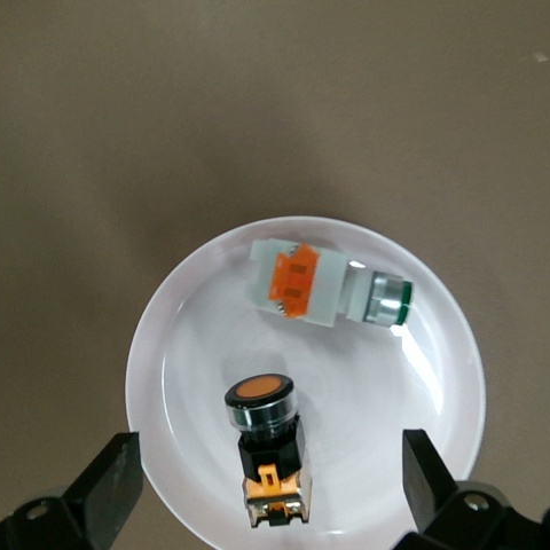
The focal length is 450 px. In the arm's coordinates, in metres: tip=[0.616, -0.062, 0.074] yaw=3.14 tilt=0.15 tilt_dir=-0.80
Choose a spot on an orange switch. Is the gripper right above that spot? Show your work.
Orange switch: at (267, 442)
Where the gripper would land: (287, 401)
Offset right in the image ≈ -0.010 m
Offset up in the image ≈ -0.020 m
Image right, in the arm's axes = (cos(yaw), sin(yaw)) = (cos(3.14), sin(3.14)) = (-1.000, 0.002)
Image up, in the arm's axes = (-sin(yaw), cos(yaw)) = (-0.002, -1.000)
Move = offset right · image right + offset up · image up = -0.010 · (-1.000, 0.002) + (-0.020) · (-0.002, -1.000) = (0.010, 0.020) m
Target = tip + move = (0.616, -0.062) + (0.010, 0.020) = (0.626, -0.042) m
Distance to move = √(0.010² + 0.020²) = 0.022 m
Lined up (within 0.02 m)? 0.022 ≥ 0.02, so no
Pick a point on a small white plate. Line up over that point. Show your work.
Small white plate: at (178, 343)
Where the gripper would land: (287, 401)
Offset right in the image ≈ -0.064 m
Offset up in the image ≈ 0.023 m
Image right, in the arm's axes = (cos(yaw), sin(yaw)) = (cos(3.14), sin(3.14)) = (-1.000, 0.002)
Image up, in the arm's axes = (-sin(yaw), cos(yaw)) = (-0.002, -1.000)
Move = offset right · image right + offset up · image up = -0.064 · (-1.000, 0.002) + 0.023 · (-0.002, -1.000) = (0.064, -0.023) m
Target = tip + move = (0.616, -0.062) + (0.064, -0.023) = (0.680, -0.085) m
Distance to move = √(0.064² + (-0.023)²) = 0.068 m
Lined up before the move (within 0.02 m)? 0.068 ≥ 0.02, so no
